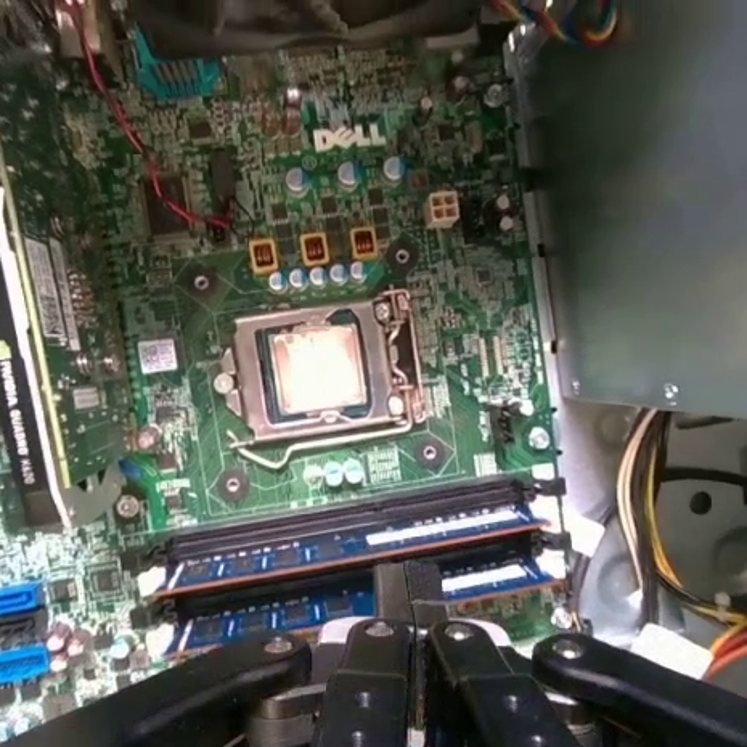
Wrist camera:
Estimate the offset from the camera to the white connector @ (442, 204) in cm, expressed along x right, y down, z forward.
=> [3.3, -6.8, 23.1]
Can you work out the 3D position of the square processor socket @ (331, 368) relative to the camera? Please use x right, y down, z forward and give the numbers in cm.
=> [-0.8, -0.9, 23.4]
